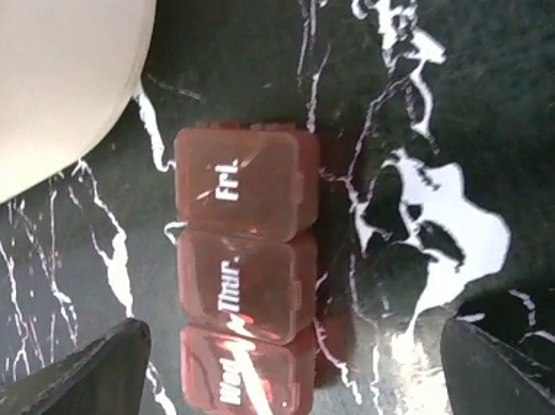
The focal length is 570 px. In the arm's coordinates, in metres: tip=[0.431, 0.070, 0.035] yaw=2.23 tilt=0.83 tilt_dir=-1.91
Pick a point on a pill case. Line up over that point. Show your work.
Pill case: pixel (245, 287)
Spot straight below the gripper: (294, 294)
Gap right in the image: about -0.014 m
Gap up in the image: about 0.001 m
Image right, in the arm's axes = (cos(yaw), sin(yaw)) = (cos(2.23), sin(2.23)) = (-0.612, 0.790)
Image up, in the arm's axes = (-sin(yaw), cos(yaw)) = (-0.790, -0.612)
Move = gap right * image right + gap up * image up = -0.014 * (-0.612, 0.790) + 0.001 * (-0.790, -0.612) = (0.008, -0.012) m
Target = tip + move = (0.431, 0.070) + (0.008, -0.012) = (0.439, 0.058) m
Length of the move = sqrt(0.008^2 + (-0.012)^2) = 0.014 m
Lined up before the move (within 0.02 m)? 0.014 < 0.02, so yes
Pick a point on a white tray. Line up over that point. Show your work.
White tray: pixel (19, 83)
Spot straight below the gripper: (294, 294)
Gap right in the image: about -0.048 m
Gap up in the image: about 0.055 m
Image right, in the arm's axes = (cos(yaw), sin(yaw)) = (cos(2.23), sin(2.23)) = (-0.612, 0.790)
Image up, in the arm's axes = (-sin(yaw), cos(yaw)) = (-0.790, -0.612)
Move = gap right * image right + gap up * image up = -0.048 * (-0.612, 0.790) + 0.055 * (-0.790, -0.612) = (-0.014, -0.072) m
Target = tip + move = (0.431, 0.070) + (-0.014, -0.072) = (0.417, -0.002) m
Length of the move = sqrt((-0.014)^2 + (-0.072)^2) = 0.073 m
Lined up before the move (within 0.02 m)? 0.073 >= 0.02, so no
